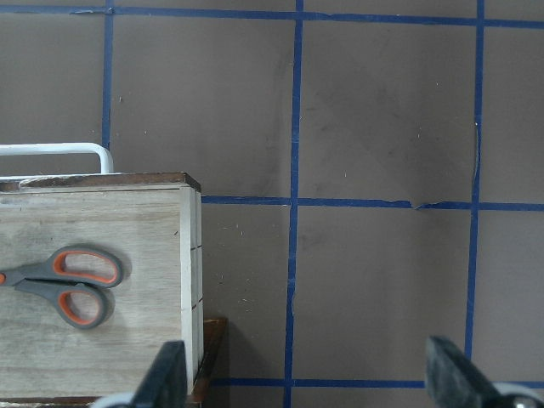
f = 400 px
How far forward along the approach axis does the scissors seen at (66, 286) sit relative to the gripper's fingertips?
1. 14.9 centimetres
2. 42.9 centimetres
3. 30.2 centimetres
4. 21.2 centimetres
4
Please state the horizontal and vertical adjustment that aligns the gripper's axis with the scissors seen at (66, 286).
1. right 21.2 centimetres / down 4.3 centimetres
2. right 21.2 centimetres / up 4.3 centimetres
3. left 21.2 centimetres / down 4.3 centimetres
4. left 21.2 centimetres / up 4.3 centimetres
3
